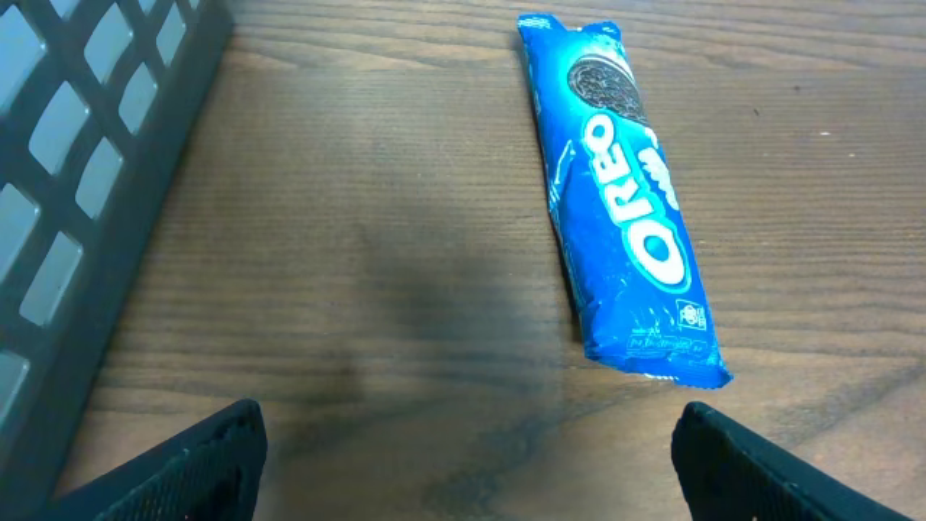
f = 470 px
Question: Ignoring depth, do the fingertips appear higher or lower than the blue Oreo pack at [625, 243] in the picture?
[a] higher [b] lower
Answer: [b]

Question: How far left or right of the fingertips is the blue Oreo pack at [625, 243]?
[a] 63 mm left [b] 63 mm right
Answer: [b]

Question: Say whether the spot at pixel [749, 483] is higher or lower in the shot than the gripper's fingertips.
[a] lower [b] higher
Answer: [a]

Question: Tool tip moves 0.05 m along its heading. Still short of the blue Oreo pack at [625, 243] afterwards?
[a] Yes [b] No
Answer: [a]

